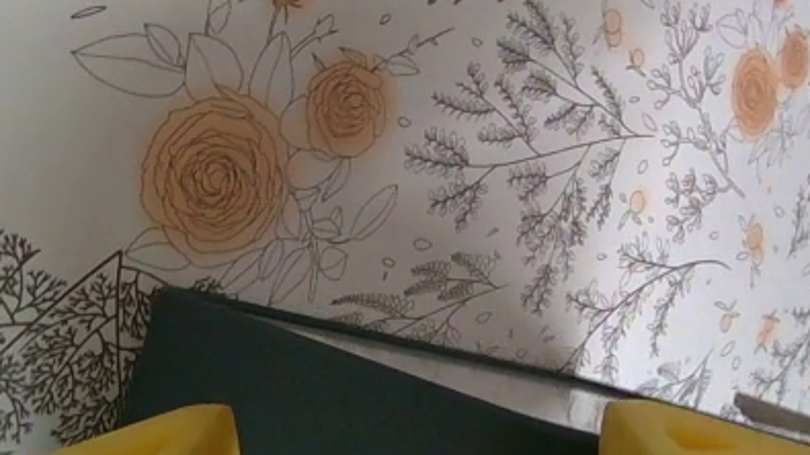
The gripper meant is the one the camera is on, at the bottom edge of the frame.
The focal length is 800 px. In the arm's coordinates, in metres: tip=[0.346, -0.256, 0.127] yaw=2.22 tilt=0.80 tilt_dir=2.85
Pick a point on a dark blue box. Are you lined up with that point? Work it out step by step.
Dark blue box: pixel (357, 429)
Where the gripper would land if lowered vertically: (103, 294)
Error right in the picture ≈ 0.011 m
Error up in the picture ≈ -0.009 m
Picture right, in the arm's axes = (cos(yaw), sin(yaw)) = (cos(2.22), sin(2.22)) = (-0.605, 0.797)
Picture up, in the arm's axes = (-sin(yaw), cos(yaw)) = (-0.797, -0.605)
Move = error right × picture right + error up × picture up = 0.011 × (-0.605, 0.797) + (-0.009) × (-0.797, -0.605) = (0.001, 0.014) m
Target = tip + move = (0.346, -0.256) + (0.001, 0.014) = (0.347, -0.242) m
Length of the move = √(0.001² + 0.014²) = 0.014 m
Lined up (within 0.02 m)? 0.014 < 0.02, so yes
